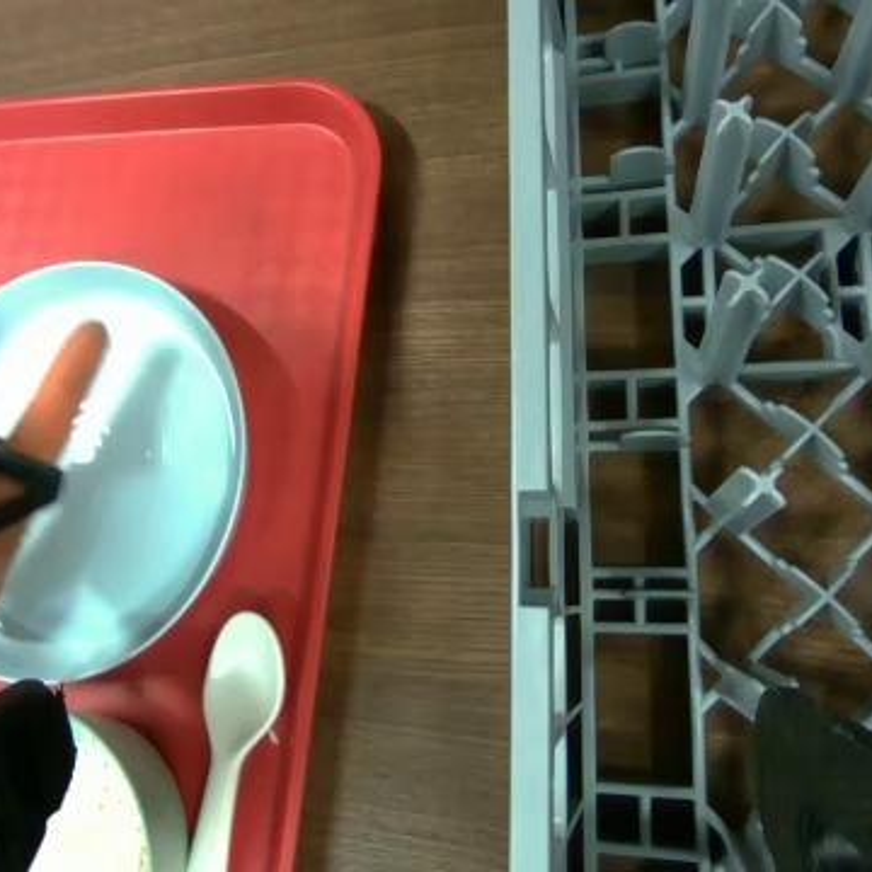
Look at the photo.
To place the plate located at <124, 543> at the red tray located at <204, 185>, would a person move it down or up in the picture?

Up

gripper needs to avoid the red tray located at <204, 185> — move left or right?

Right

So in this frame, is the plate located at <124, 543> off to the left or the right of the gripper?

Left

